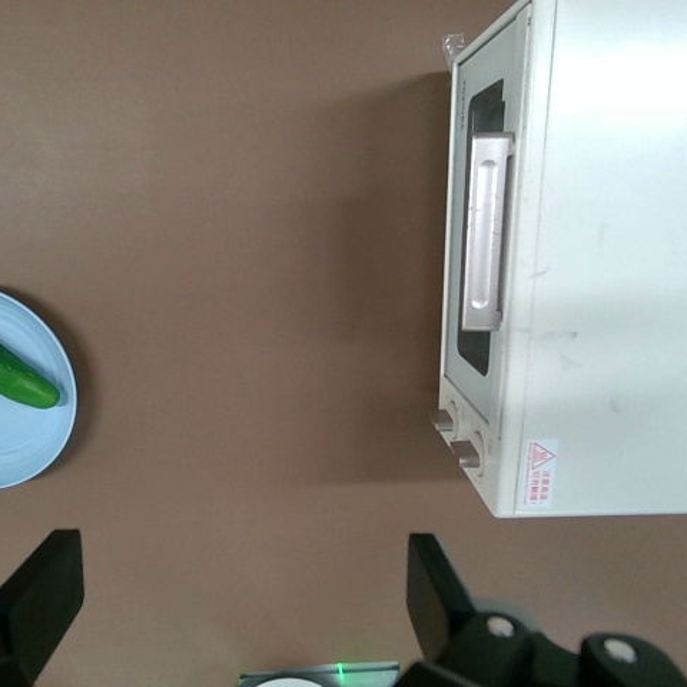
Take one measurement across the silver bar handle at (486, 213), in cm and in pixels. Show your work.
True size ≈ 13.2 cm
Edges: (479, 329), (492, 133)
Size in the image = √((492 - 479)² + (329 - 133)²) = 196 px
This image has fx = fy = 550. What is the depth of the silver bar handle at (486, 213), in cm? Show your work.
Depth = focal length · true size / size in the image = 550 · 13.2 / 196 = 37.0 cm
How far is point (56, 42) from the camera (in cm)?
51.2
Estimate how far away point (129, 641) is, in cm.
67.5
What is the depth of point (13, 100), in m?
0.52
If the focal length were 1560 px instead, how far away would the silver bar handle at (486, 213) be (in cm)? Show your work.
Depth = focal length · true size / size in the image = 1560 · 13.2 / 196 = 105.1 cm
